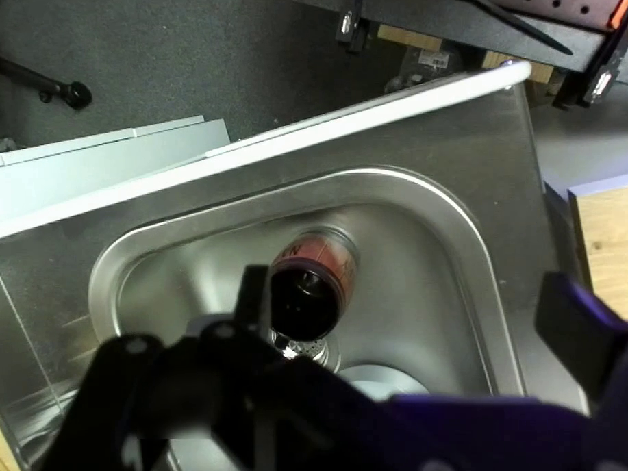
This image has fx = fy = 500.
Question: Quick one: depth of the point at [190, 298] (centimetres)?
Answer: 61.6

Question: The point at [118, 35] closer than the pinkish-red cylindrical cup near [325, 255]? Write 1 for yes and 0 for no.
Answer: 0

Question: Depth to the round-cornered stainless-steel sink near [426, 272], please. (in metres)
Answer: 0.567

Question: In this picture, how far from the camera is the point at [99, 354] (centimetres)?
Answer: 10.5

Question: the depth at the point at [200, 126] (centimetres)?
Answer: 116.6

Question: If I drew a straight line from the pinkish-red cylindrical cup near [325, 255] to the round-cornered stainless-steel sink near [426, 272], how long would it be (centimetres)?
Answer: 12.1

